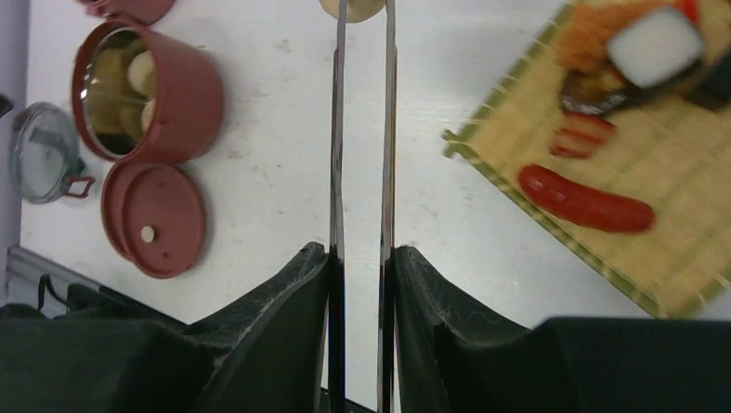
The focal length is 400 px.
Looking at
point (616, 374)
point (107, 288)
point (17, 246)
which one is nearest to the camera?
point (616, 374)

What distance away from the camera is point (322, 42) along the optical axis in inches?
16.02

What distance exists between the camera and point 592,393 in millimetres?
30

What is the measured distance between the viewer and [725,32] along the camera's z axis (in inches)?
10.30

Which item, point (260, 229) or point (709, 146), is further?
point (260, 229)

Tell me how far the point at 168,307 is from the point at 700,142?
58.3 cm

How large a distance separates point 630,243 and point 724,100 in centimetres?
10.8

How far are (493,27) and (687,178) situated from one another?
18.5 centimetres

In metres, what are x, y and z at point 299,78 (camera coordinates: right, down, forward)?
(-0.069, -0.135, 0.422)

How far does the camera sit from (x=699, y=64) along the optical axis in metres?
0.239

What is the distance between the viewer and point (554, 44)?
0.305 meters

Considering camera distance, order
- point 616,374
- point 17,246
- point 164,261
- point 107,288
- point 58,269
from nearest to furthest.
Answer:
point 616,374 → point 164,261 → point 107,288 → point 58,269 → point 17,246

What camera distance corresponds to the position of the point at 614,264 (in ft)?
0.969

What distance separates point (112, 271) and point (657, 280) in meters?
0.647

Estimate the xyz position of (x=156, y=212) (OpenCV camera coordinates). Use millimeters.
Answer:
(-266, 8, 514)

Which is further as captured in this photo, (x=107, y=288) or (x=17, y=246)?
(x=17, y=246)

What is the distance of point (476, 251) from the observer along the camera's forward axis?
351 mm

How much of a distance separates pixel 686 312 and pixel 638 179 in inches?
3.76

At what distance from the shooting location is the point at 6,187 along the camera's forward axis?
0.681m

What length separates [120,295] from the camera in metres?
0.576

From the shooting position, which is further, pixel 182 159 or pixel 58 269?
pixel 58 269

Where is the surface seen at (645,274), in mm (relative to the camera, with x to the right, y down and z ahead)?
(201, 49, 286)

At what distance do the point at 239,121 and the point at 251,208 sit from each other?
0.101 meters
